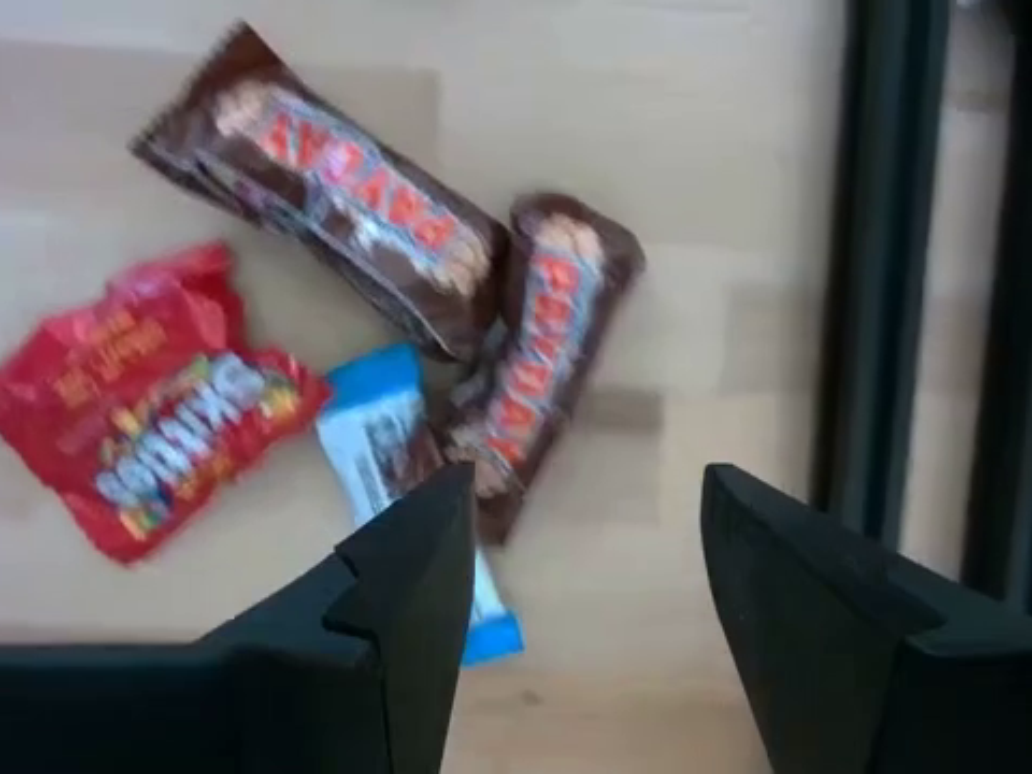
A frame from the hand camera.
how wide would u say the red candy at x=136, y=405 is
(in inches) 2.8 inches
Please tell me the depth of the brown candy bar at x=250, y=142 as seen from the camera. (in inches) 6.8 inches
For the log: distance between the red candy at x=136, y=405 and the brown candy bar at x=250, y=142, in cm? 7.4 centimeters
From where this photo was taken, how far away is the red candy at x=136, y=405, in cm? 18.3 centimeters
